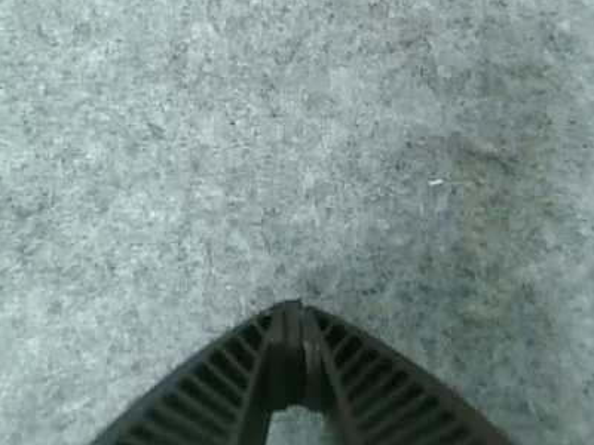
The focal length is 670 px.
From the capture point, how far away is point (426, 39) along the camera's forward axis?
0.17m

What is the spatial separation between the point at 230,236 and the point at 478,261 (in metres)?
0.06

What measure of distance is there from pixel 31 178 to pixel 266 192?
5.7cm

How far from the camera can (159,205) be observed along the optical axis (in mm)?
167

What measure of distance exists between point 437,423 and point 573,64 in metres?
0.12

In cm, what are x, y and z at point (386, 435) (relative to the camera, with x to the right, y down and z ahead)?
(1.2, 2.9, 9.0)

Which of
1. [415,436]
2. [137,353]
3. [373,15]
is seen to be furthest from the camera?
[373,15]

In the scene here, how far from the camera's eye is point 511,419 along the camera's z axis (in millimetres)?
150

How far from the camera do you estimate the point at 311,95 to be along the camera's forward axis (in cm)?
17.2

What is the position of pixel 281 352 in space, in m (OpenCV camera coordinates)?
(-0.003, 0.023, 0.117)

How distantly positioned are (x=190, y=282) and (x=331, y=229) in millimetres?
36

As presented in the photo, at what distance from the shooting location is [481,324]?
0.16 metres

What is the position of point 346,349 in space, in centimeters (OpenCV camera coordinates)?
(0.9, 2.2, 11.5)

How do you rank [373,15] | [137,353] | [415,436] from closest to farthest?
[415,436] < [137,353] < [373,15]

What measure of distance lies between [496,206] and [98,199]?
3.85 inches

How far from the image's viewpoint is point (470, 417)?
89mm

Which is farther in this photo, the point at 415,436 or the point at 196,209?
the point at 196,209

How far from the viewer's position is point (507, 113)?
169 millimetres

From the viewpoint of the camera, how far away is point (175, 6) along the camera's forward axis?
0.592ft

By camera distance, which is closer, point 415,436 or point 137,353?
point 415,436

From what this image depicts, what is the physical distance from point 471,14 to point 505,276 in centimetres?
7.2

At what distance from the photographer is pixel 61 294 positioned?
0.16 metres

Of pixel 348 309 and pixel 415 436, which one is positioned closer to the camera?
pixel 415 436
